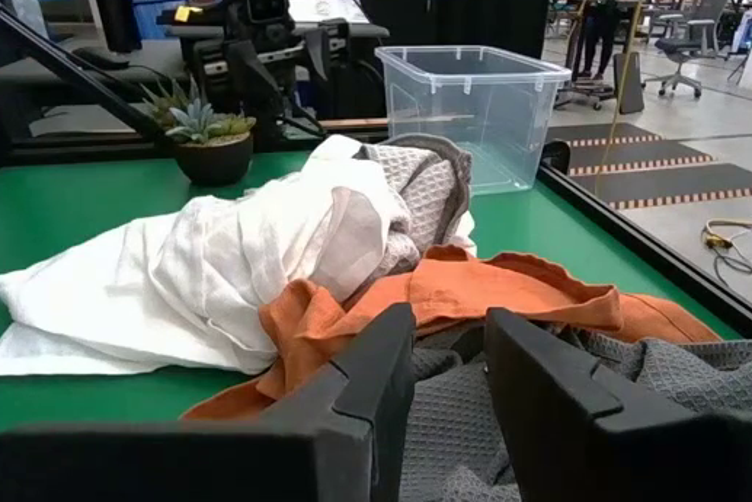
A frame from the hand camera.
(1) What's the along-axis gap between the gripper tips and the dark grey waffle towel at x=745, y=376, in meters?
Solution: 0.048 meters
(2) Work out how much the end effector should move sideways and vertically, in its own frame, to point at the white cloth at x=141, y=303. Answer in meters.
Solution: left 0.205 meters / down 0.107 meters
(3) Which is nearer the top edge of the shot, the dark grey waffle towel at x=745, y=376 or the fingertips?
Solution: the fingertips
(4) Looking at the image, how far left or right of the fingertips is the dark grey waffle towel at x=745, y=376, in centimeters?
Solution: right 11.5 centimeters
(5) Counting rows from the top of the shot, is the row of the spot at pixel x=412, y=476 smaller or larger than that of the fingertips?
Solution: larger
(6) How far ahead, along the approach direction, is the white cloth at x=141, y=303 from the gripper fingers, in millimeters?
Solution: 210 millimeters
